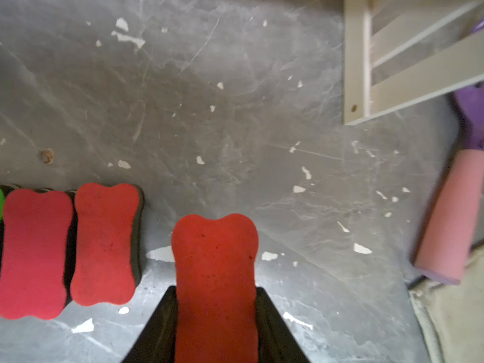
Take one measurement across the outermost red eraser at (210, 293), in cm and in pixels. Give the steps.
True size: about 3.1 cm
Edge pixels: (176, 293), (255, 293)
Apparent size = 255 - 176 = 79 px
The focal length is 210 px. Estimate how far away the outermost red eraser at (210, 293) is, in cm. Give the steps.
Distance from the camera = focal length * true size / apparent size = 210 * 3.1 / 79 = 8.2 cm
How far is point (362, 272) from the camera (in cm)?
17.0
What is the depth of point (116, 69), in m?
0.152
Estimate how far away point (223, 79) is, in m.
0.161
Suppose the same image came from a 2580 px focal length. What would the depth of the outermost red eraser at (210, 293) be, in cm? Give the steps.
Distance from the camera = focal length * true size / apparent size = 2580 * 3.1 / 79 = 101.2 cm
